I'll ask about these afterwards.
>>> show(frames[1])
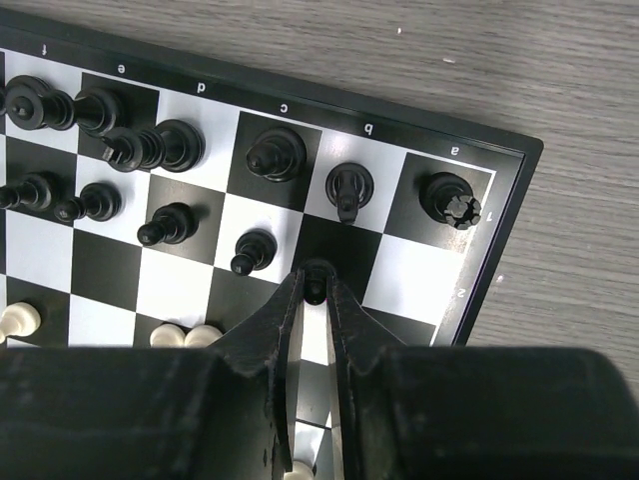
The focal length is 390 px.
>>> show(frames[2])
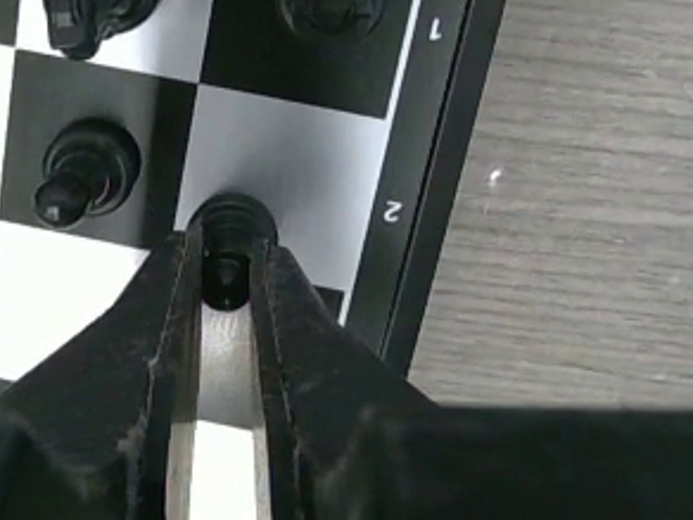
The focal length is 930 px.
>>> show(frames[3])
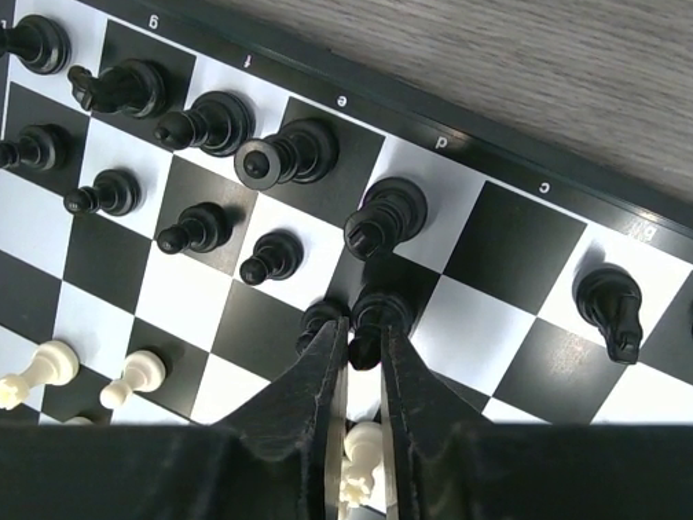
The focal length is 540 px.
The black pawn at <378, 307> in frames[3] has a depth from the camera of 16.4 cm.
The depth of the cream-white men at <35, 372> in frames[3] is 20.1 cm.
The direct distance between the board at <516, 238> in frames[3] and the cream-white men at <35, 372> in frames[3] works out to 17.7 cm.
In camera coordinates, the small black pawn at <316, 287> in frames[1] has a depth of 14.2 cm.
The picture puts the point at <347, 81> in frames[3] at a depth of 15.5 cm.
